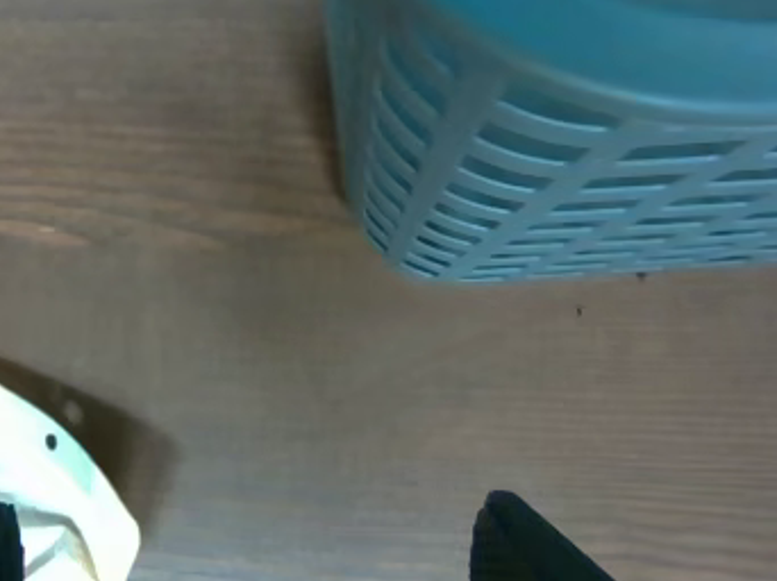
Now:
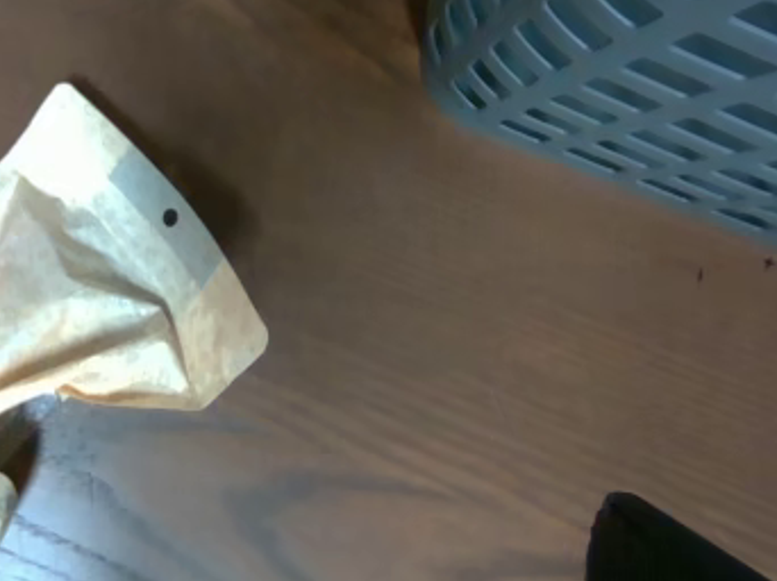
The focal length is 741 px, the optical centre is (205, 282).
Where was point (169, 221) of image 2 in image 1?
[51, 445]
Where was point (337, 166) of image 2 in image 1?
[201, 337]
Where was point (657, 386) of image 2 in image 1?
[583, 431]
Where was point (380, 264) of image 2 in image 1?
[270, 410]
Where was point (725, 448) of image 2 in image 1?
[679, 467]
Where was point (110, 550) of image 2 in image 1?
out of view
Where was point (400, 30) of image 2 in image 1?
[218, 201]
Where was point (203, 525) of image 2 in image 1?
out of view
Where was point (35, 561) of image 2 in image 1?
out of view
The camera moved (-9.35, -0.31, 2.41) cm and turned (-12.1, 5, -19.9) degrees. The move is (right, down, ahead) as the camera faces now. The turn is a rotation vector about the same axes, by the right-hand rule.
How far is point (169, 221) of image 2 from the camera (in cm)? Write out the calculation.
Match in image 1: (51, 445)
Lens distortion: small
Without the rotation = (51, 445) rotated by (12.1, -5, 19.9) degrees = (-34, 217)
Shift in x = -34 - 169 = -203 px
Pixels from centre = -34 - 205 = -239 px
Depth = (focal length * move right - pixels from centre * move ahead) / shift = (741 * (-9.35) - (-239) * 2.41) / (-203) = (-6928.35 - (-575.99)) / (-203) = -6352.36 / (-203) = 31.3 cm
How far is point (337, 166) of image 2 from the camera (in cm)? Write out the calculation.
Match in image 1: (201, 337)
Lens distortion: small
Without the rotation = (201, 337) rotated by (12.1, -5, 19.9) degrees = (145, 167)
Shift in x = 145 - 337 = -192 px
Pixels from centre = 145 - 205 = -60 px
Depth = (focal length * move right - pixels from centre * move ahead) / shift = (741 * (-9.35) - (-60) * 2.41) / (-192) = (-6928.35 - (-144.6)) / (-192) = -6783.75 / (-192) = 35.3 cm
